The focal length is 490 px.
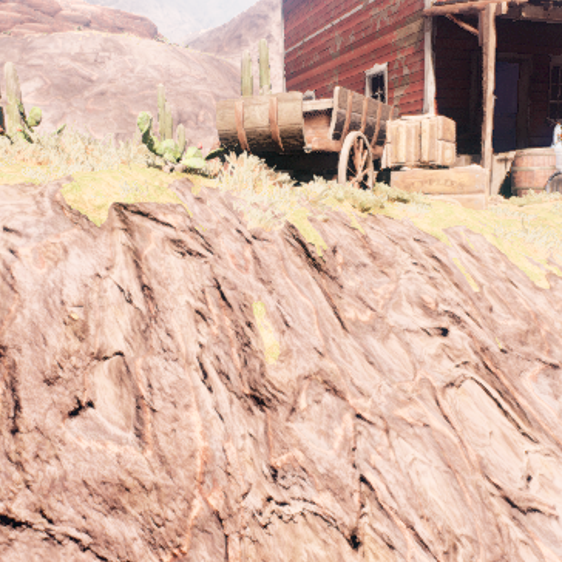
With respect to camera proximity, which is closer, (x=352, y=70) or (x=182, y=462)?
(x=182, y=462)

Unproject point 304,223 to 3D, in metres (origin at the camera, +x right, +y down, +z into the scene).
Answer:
(0.15, -0.39, 3.28)

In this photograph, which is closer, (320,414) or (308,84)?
(320,414)

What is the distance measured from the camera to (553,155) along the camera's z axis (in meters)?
8.70

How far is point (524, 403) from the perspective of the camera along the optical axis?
3141 mm

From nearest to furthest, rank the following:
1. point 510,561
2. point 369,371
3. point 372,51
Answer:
point 510,561 → point 369,371 → point 372,51

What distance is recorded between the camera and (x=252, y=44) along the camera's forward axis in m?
53.3

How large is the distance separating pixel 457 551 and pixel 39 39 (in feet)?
150

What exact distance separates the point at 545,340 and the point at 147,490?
311 cm

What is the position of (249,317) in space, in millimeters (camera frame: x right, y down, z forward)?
(-160, 171, 2430)

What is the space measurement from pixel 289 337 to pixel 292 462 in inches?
25.3

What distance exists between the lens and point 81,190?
228 cm

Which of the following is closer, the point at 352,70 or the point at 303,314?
the point at 303,314

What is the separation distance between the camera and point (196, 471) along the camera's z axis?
1799 millimetres

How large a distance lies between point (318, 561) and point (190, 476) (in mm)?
583

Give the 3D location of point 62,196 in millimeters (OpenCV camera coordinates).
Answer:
(-1005, -390, 2209)

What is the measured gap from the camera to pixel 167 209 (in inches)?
100

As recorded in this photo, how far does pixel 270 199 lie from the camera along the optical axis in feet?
10.7

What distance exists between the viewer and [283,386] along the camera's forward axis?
229 cm

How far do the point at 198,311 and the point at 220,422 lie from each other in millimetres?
532

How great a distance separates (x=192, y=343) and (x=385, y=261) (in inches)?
73.9

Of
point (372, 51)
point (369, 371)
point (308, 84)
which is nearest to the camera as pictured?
point (369, 371)

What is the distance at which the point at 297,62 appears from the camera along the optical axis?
16558 mm
